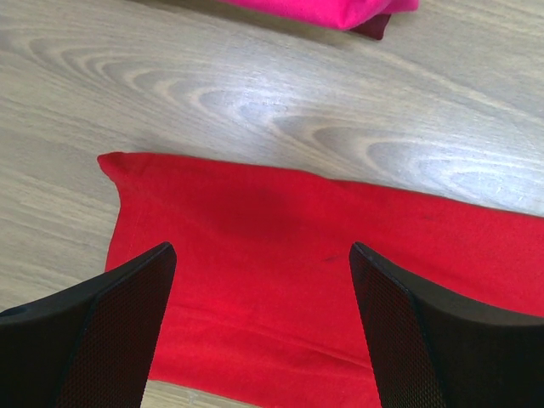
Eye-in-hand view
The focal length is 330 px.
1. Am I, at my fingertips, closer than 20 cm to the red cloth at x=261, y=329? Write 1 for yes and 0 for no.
1
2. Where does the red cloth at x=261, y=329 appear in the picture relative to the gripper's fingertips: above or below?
below
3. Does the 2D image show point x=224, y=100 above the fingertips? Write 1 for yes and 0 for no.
1
